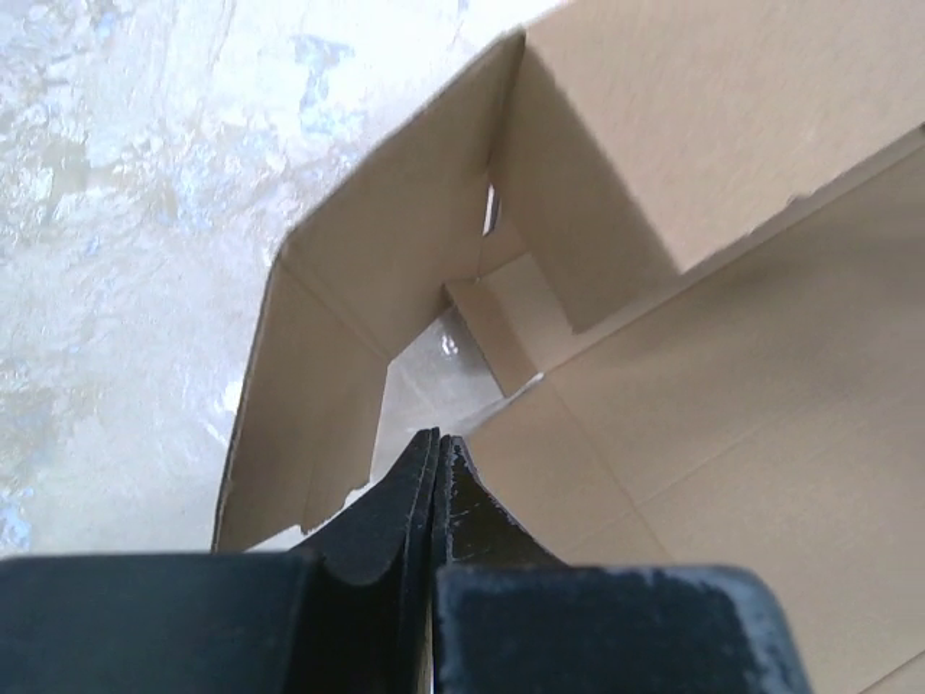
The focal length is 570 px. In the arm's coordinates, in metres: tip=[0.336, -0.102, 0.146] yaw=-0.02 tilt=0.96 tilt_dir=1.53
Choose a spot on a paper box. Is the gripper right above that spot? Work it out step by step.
Paper box: pixel (711, 362)
Where the gripper would land: (443, 431)
Error right in the image ≈ 0.134 m
Error up in the image ≈ 0.035 m
Image right, in the arm's axes = (cos(yaw), sin(yaw)) = (cos(-0.02), sin(-0.02)) = (1.000, -0.020)
Image up, in the arm's axes = (-sin(yaw), cos(yaw)) = (0.020, 1.000)
Move = error right × image right + error up × image up = 0.134 × (1.000, -0.020) + 0.035 × (0.020, 1.000) = (0.135, 0.032) m
Goal = tip + move = (0.336, -0.102) + (0.135, 0.032) = (0.471, -0.070) m
Length of the move = √(0.135² + 0.032²) = 0.139 m
Lined up (within 0.02 m)? 0.139 ≥ 0.02, so no
